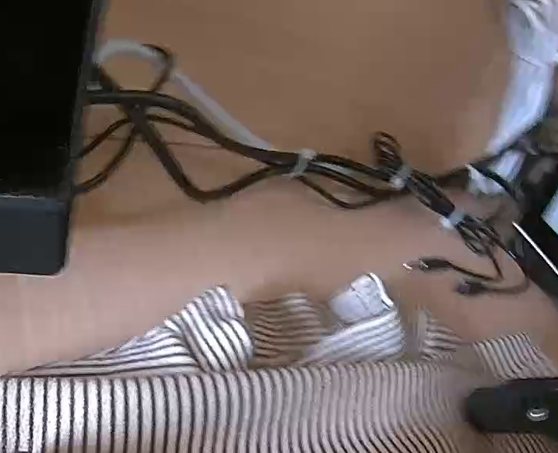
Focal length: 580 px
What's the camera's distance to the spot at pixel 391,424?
19 cm.

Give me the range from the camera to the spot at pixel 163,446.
15 cm.

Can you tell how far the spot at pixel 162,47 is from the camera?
28 cm.

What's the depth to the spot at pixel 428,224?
40 cm.

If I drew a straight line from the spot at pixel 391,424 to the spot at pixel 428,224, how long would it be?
24 cm.

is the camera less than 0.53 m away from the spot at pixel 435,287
Yes.

